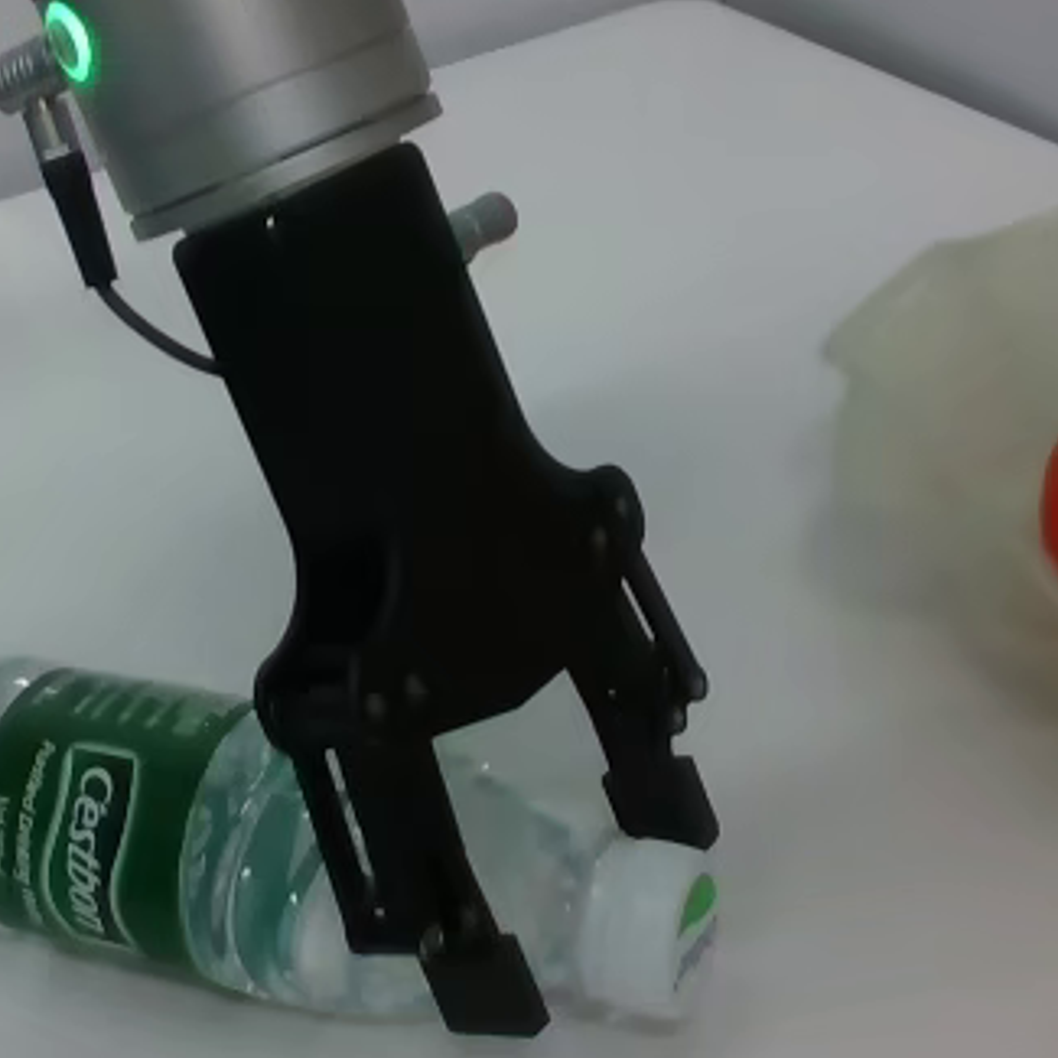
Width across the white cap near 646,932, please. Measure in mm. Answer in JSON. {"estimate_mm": 25}
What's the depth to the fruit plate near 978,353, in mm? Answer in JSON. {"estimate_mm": 520}
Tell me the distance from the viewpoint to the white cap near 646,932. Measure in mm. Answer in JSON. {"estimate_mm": 364}
